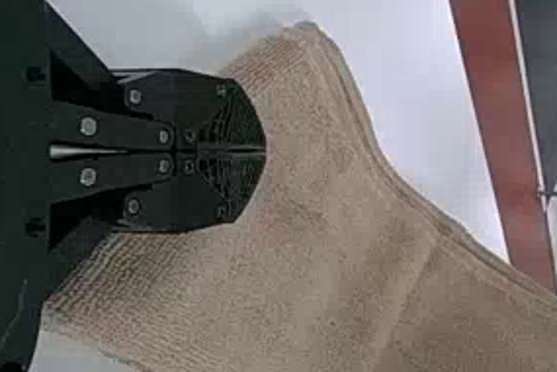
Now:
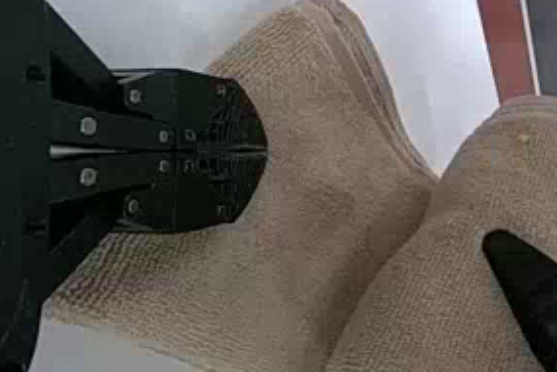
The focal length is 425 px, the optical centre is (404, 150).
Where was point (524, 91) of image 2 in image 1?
[518, 124]
